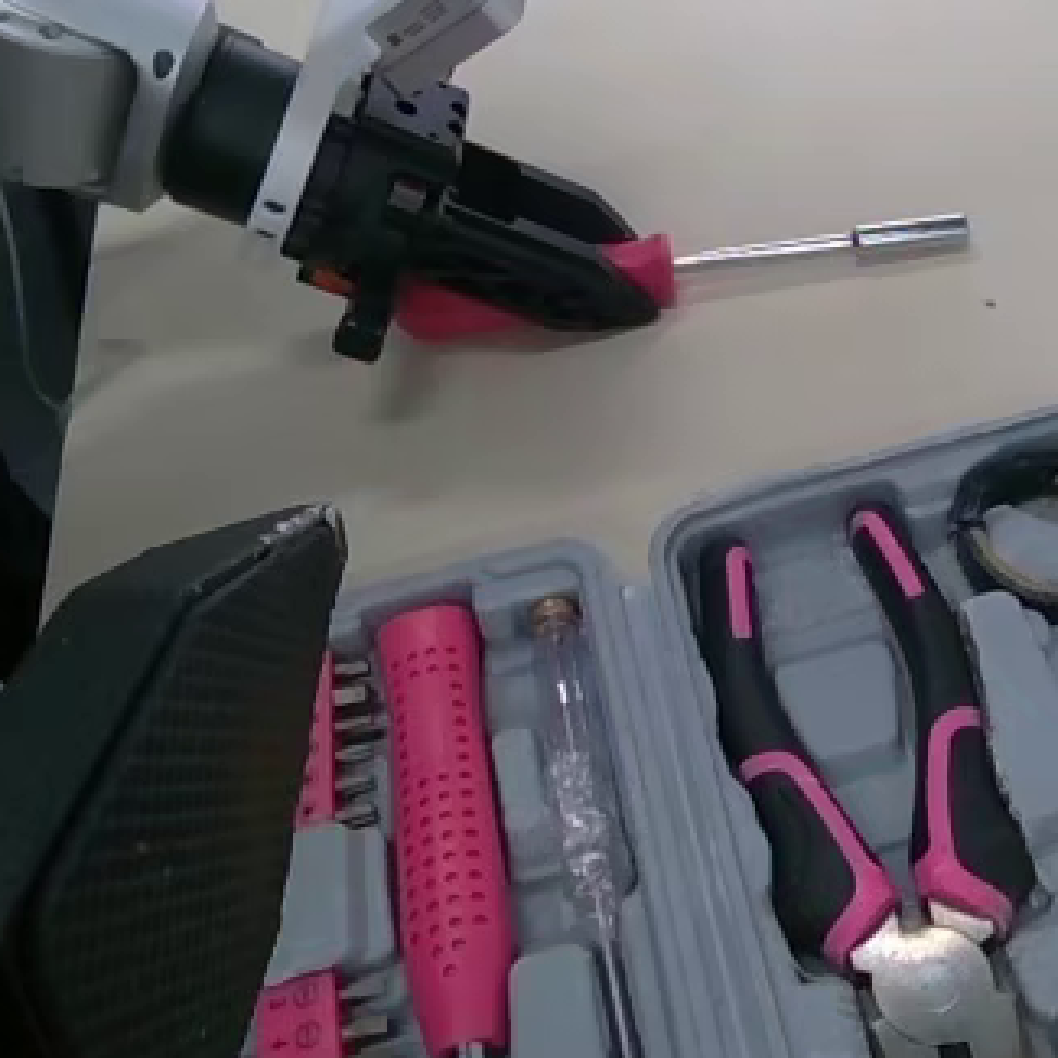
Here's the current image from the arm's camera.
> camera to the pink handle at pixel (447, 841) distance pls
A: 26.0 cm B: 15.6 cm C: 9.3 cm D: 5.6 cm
A
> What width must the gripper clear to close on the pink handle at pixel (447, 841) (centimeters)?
2.0 cm
